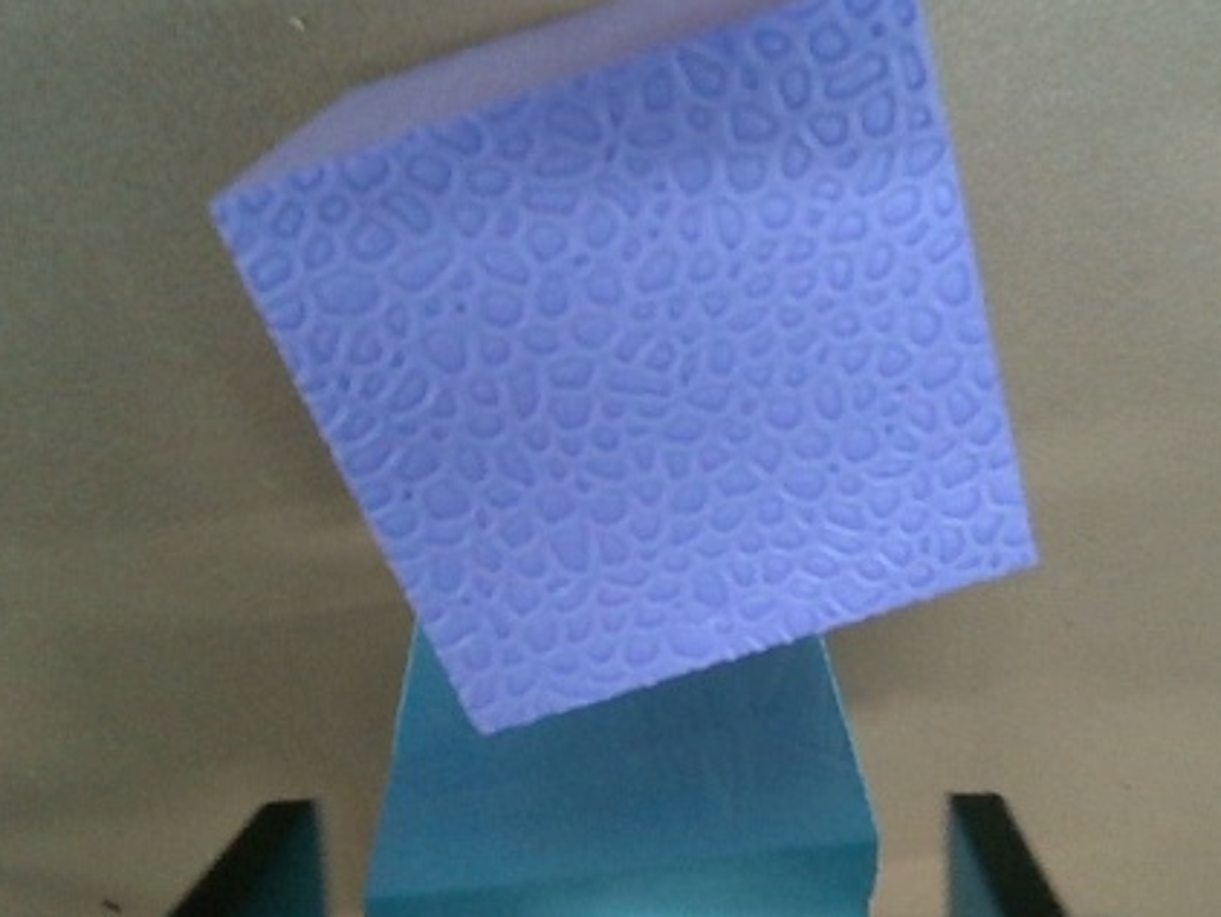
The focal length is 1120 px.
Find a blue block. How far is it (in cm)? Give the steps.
Location: (632, 860)
Edges: (371, 870), (875, 870)
Span in the image = 875 - 371 = 504 px
Actual span: about 5.5 cm
Distance from the camera = focal length * actual span / span in the image = 1120 * 5.5 / 504 = 12.2 cm
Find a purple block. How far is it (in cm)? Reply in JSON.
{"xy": [632, 342], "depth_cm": 9.3}
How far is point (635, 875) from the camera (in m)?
0.121
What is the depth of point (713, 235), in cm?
9.0
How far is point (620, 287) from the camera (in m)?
0.091
